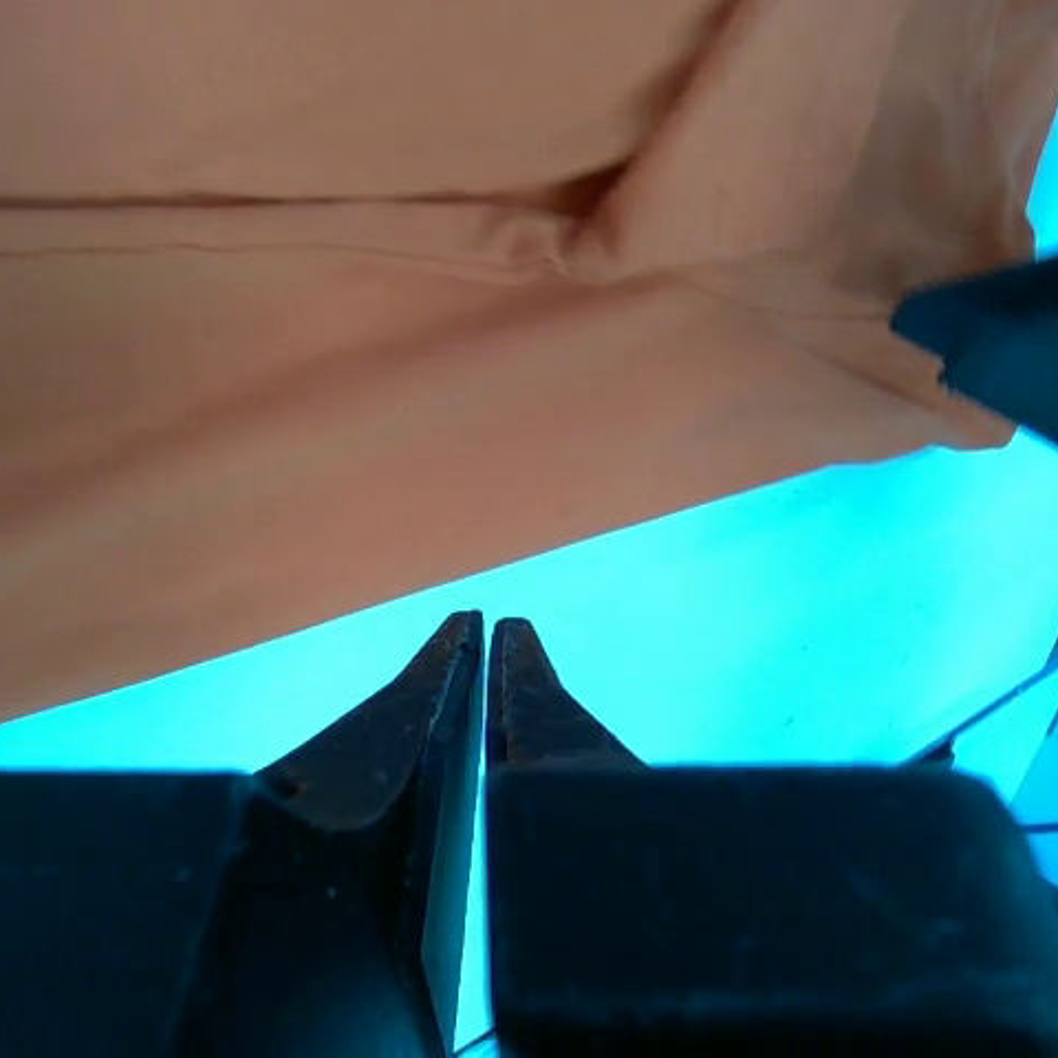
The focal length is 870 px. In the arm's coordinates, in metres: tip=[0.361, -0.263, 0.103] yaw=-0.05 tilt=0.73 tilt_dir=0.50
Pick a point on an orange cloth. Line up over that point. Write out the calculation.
Orange cloth: at (258, 318)
Going straight down, the gripper lands at: (291, 471)
Gap right in the picture ≈ -0.003 m
Gap up in the picture ≈ 0.038 m
Picture right, in the arm's axes = (cos(yaw), sin(yaw)) = (cos(-0.05), sin(-0.05)) = (0.999, -0.050)
Picture up, in the arm's axes = (-sin(yaw), cos(yaw)) = (0.050, 0.999)
Move = gap right · picture right + gap up · picture up = -0.003 · (0.999, -0.050) + 0.038 · (0.050, 0.999) = (-0.001, 0.038) m
Target = tip + move = (0.361, -0.263) + (-0.001, 0.038) = (0.360, -0.225) m
Length of the move = √((-0.001)² + 0.038²) = 0.038 m
Lined up before the move (within 0.02 m)? 0.038 ≥ 0.02, so no
